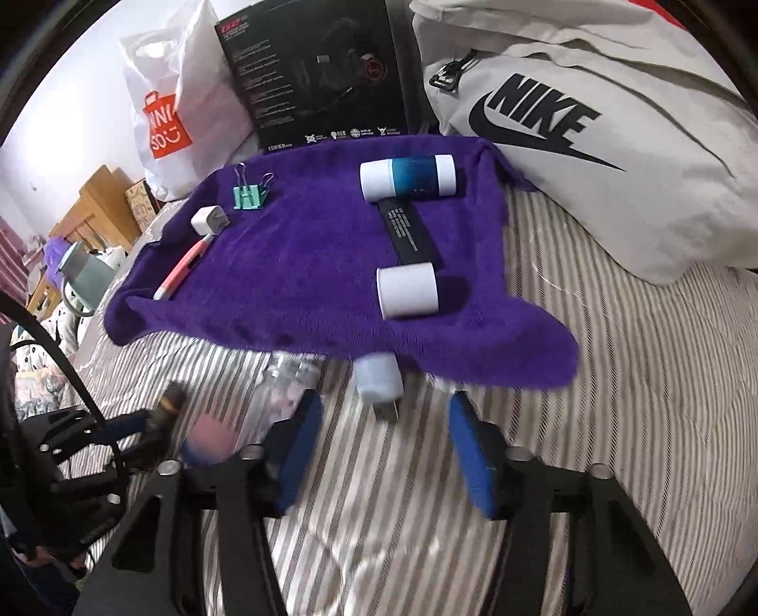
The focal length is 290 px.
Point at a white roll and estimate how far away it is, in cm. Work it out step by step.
Location: (407, 290)
Edge pixels: (378, 294), (437, 287)
Size in the image = √((437 − 378)² + (294 − 287)²) = 59 px
Real size ≈ 3.2 cm
Depth = focal length × real size / size in the image = 290 × 3.2 / 59 = 15.7 cm
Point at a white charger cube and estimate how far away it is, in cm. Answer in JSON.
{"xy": [209, 221], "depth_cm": 25.1}
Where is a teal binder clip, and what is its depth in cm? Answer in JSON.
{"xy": [249, 195], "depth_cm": 26.5}
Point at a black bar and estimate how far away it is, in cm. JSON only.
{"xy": [412, 231], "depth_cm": 19.6}
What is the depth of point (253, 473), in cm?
6.7
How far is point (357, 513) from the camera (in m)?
0.13
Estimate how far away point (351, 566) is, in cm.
11.0
